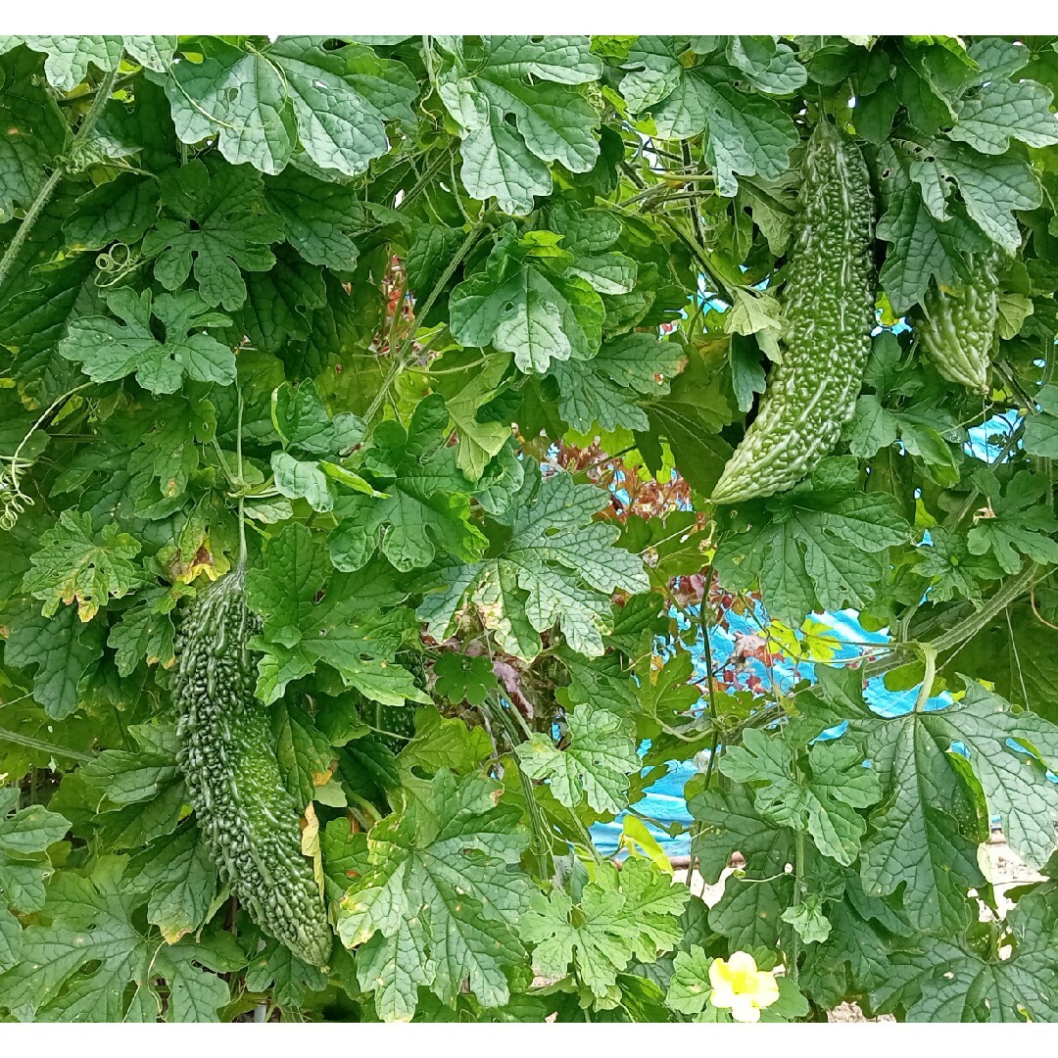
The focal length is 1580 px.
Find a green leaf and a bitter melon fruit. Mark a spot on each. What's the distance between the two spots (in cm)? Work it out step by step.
Green leaf: at (290, 103), depth: about 83.5 cm
Bitter melon fruit: at (243, 774), depth: about 90.3 cm
Offset across the image: about 36.8 cm
Depth offset = 90.3 - 83.5 = 6.8 cm
Distance = sqrt(offset across the image^2 + depth offset^2) = sqrt(36.8^2 + 6.8^2) = 37.4 cm
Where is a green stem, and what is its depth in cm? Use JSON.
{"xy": [423, 313], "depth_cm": 92.8}
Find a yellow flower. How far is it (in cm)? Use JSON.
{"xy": [742, 986], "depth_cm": 93.1}
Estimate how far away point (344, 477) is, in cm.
86.7
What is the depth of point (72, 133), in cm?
90.2
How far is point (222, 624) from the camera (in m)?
0.909
